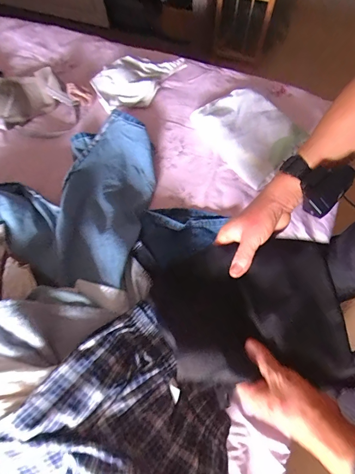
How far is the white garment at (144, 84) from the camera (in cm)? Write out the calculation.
Edge pixels: (90, 82), (186, 66)
Actual size: about 25.7 cm
Size in the image = sqrt((186 - 90)^2 + (82 - 66)^2) = 97 px
Focal length: about 310 px
Depth = focal length * actual size / size in the image = 310 * 25.7 / 97 = 82.1 cm
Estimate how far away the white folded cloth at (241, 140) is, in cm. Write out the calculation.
Edge pixels: (195, 110), (271, 178)
Actual size: about 25.0 cm
Size in the image = sqrt((271 - 195)^2 + (178 - 110)^2) = 102 px
Depth = focal length * actual size / size in the image = 310 * 25.0 / 102 = 76.0 cm
